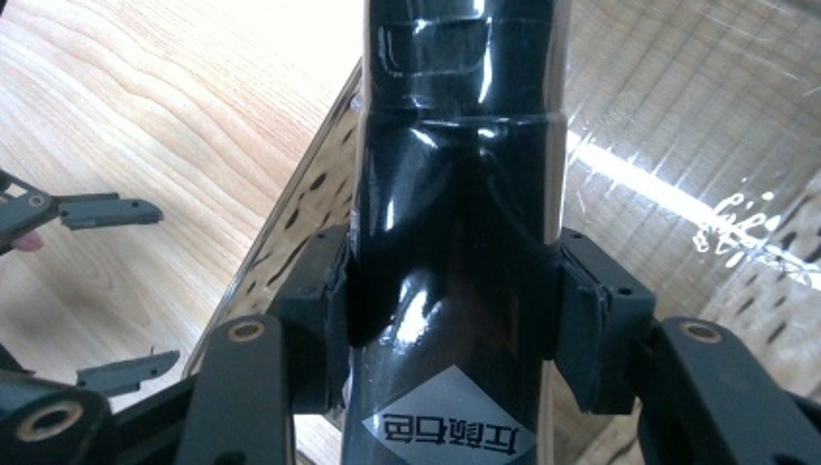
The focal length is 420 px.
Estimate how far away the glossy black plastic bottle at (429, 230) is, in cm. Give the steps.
Real span ≈ 3.8 cm
Edges: (353, 226), (554, 238)
Apparent span = √((554 − 353)² + (238 − 226)²) = 201 px
Depth = focal length × real span ÷ apparent span = 420 × 3.8 ÷ 201 = 7.9 cm
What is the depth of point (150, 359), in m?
0.20
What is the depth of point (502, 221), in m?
0.07
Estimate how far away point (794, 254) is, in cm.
16.5
